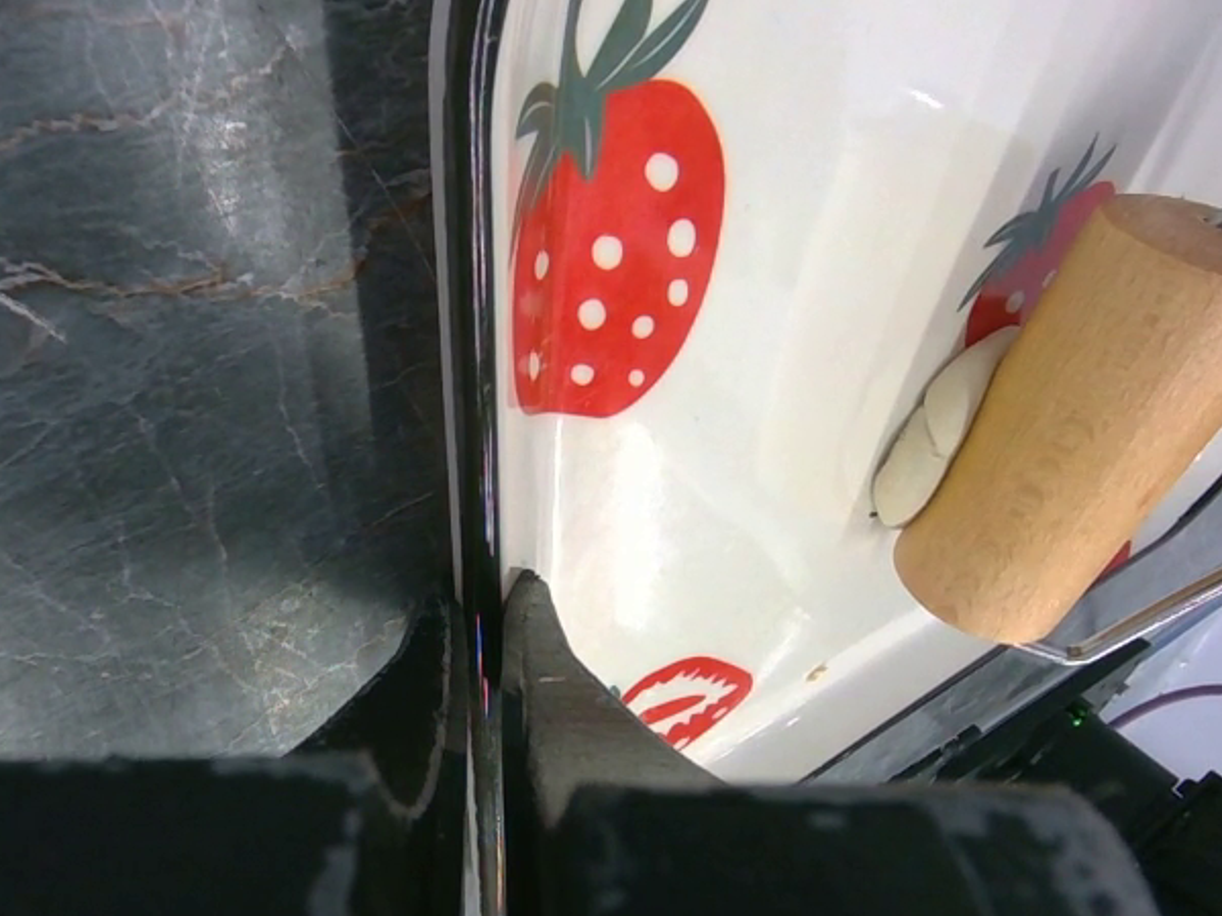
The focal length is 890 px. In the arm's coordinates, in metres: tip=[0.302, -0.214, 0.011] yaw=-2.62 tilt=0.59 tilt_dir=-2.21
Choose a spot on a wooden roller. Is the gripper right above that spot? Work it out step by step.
Wooden roller: pixel (1182, 300)
Spot straight below the gripper: (472, 578)
Gap right in the image: about 0.126 m
Gap up in the image: about 0.036 m
Image right, in the arm's axes = (cos(yaw), sin(yaw)) = (cos(-2.62), sin(-2.62)) = (-0.867, -0.498)
Image up, in the arm's axes = (-sin(yaw), cos(yaw)) = (0.498, -0.867)
Move = gap right * image right + gap up * image up = 0.126 * (-0.867, -0.498) + 0.036 * (0.498, -0.867) = (-0.091, -0.094) m
New position = tip + move = (0.302, -0.214) + (-0.091, -0.094) = (0.211, -0.308) m
Length of the move = sqrt((-0.091)^2 + (-0.094)^2) = 0.131 m
Lined up (within 0.02 m)? 0.131 >= 0.02, so no
